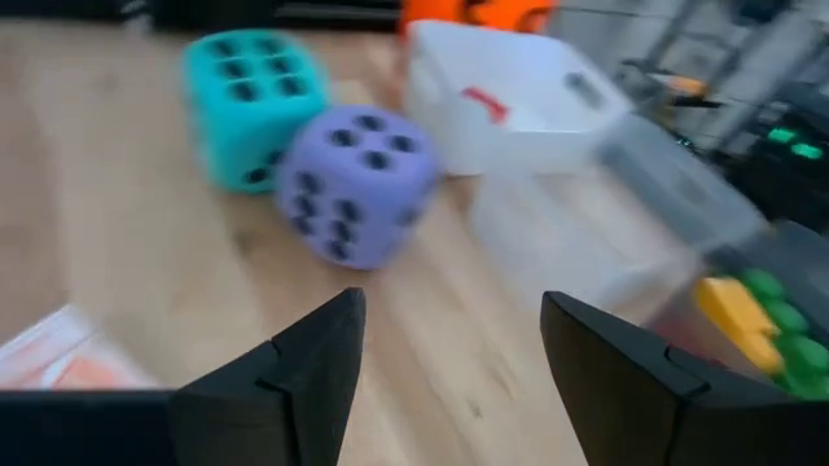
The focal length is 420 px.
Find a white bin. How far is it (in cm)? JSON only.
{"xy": [522, 70], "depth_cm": 47.4}
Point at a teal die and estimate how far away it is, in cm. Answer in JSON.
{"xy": [254, 77], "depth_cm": 26.3}
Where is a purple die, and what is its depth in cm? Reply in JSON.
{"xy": [358, 172], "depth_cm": 22.7}
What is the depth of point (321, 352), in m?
0.072
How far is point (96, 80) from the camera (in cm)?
33.6
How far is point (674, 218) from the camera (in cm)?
39.7
